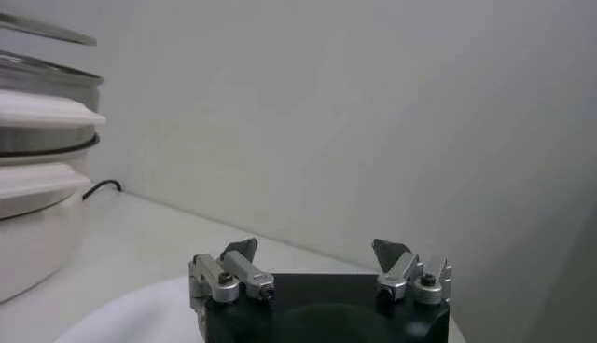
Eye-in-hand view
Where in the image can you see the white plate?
[140, 312]

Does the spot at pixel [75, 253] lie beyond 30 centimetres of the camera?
Yep

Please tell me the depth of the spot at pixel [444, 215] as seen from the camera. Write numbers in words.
Fifty centimetres

